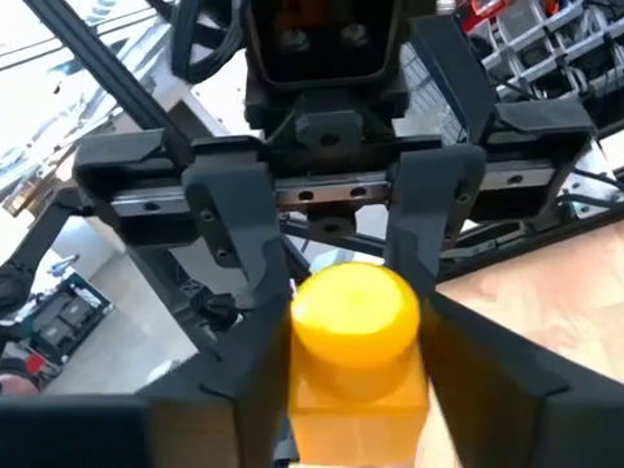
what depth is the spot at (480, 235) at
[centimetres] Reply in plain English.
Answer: The estimated depth of the spot at (480, 235) from the camera is 59 centimetres.
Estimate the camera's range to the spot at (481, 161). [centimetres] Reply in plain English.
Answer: The distance from the camera to the spot at (481, 161) is 14 centimetres.
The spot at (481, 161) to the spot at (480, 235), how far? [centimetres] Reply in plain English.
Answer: In the real scene, the spot at (481, 161) and the spot at (480, 235) are separated by 49 centimetres, point to point.
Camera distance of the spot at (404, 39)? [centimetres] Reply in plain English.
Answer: Along the camera's viewing axis, the spot at (404, 39) is 14 centimetres out.
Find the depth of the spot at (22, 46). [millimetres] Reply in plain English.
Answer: The distance from the camera to the spot at (22, 46) is 3014 millimetres.
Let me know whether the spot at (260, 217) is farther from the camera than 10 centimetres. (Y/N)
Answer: Y.
